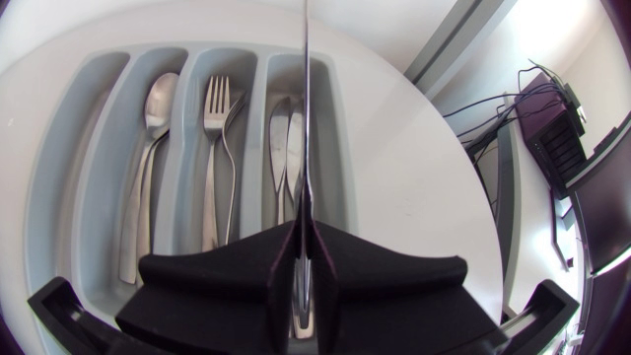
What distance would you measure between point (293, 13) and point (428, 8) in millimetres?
358

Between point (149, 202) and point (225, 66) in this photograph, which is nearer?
point (149, 202)

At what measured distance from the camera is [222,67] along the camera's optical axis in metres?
0.185

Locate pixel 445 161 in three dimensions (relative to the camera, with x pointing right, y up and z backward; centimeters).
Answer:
(19.3, 0.7, -27.0)

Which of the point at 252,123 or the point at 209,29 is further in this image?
the point at 209,29

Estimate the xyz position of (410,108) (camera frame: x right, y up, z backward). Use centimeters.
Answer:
(15.2, 8.4, -29.6)

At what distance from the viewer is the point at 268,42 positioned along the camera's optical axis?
0.930 ft

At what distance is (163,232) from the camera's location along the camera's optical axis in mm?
130

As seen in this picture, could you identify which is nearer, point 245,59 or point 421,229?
point 245,59

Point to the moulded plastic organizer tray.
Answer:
(59,157)

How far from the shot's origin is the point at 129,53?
0.145 m

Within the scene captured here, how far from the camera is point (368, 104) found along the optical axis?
0.274 metres

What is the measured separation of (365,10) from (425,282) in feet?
1.831

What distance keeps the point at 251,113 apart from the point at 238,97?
0.048 metres

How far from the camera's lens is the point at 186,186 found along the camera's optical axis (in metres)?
0.162

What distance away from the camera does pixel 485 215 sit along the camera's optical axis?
25.2 centimetres

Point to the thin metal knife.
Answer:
[305,117]

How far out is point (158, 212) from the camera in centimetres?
13.5

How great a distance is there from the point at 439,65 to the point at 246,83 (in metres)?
0.304
